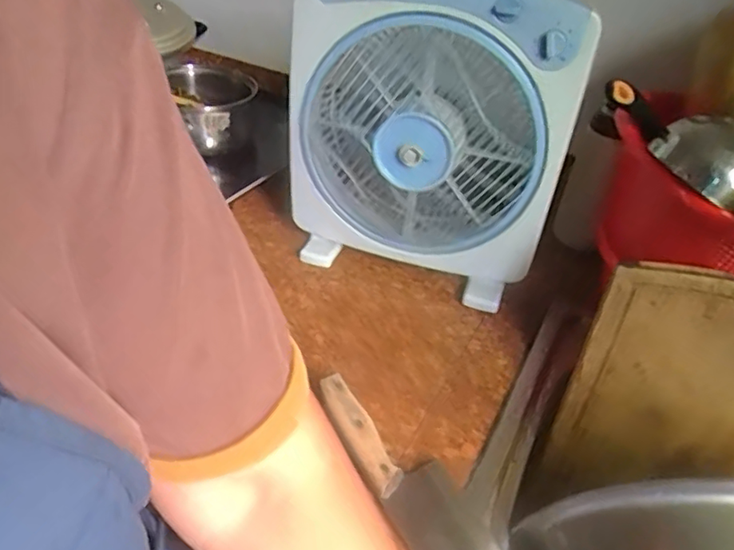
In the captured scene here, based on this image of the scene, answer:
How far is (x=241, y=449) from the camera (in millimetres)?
222

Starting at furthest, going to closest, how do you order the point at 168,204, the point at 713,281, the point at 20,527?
the point at 713,281 > the point at 168,204 > the point at 20,527

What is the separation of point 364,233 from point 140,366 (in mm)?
536

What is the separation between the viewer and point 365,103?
2.034 ft

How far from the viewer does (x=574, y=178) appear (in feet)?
2.53

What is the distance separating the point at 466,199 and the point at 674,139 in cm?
22.1

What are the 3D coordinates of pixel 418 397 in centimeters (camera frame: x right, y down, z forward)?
(5.2, 12.6, 58.8)

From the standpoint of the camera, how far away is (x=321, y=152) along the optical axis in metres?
0.69

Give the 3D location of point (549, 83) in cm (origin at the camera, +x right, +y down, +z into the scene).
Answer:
(17.3, -18.2, 54.4)

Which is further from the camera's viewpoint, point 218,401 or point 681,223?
point 681,223

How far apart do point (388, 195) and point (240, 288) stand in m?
0.57

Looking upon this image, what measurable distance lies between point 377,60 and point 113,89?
1.589 feet

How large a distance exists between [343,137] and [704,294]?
418 mm

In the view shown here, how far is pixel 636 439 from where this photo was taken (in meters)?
0.55

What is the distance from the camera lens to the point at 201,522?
0.791ft

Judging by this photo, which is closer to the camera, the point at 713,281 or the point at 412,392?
the point at 713,281

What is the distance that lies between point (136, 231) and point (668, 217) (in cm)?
49.5

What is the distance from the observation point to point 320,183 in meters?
0.70

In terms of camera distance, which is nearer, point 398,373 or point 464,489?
point 464,489

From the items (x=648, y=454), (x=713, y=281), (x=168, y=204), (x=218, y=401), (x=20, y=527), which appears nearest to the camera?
(x=20, y=527)

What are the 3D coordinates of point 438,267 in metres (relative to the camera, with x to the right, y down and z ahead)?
(0.091, -0.010, 0.724)

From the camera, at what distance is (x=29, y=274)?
154 mm

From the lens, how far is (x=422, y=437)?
552 mm
